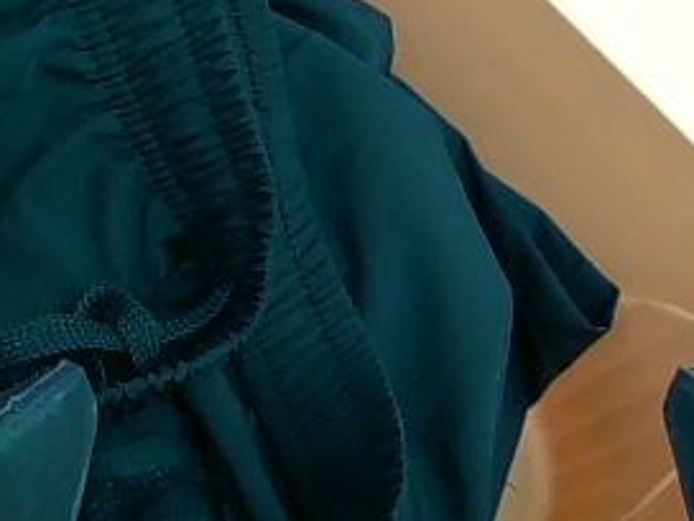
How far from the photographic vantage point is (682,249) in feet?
1.139

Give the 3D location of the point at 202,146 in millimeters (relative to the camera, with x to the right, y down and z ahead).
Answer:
(-37, -30, 262)

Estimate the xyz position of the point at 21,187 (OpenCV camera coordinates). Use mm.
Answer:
(-83, -19, 258)

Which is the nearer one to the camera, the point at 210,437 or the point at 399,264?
the point at 210,437

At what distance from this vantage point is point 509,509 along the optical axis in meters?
0.403

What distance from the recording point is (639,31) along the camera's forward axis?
2.027 feet

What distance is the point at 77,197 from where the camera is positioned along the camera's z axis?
0.864 feet

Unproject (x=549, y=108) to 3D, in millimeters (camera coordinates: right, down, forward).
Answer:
(72, -54, 349)

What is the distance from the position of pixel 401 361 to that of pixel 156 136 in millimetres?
102

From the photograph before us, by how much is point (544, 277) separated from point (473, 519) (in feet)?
0.313

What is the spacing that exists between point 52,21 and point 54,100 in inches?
0.78

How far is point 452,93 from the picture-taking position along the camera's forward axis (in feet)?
1.211

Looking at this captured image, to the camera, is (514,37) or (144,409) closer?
(144,409)

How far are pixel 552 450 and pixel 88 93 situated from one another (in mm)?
249

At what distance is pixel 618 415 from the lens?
15.17 inches

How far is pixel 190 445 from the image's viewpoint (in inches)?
10.72

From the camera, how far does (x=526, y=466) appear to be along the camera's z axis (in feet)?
1.352

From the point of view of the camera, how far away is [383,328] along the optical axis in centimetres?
30.7

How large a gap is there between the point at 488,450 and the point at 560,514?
0.104 meters

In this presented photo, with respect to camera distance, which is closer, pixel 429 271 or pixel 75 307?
pixel 75 307

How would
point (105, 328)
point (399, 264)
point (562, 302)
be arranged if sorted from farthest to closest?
point (562, 302)
point (399, 264)
point (105, 328)

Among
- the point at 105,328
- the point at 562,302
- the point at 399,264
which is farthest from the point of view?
the point at 562,302

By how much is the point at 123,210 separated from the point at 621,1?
0.449m
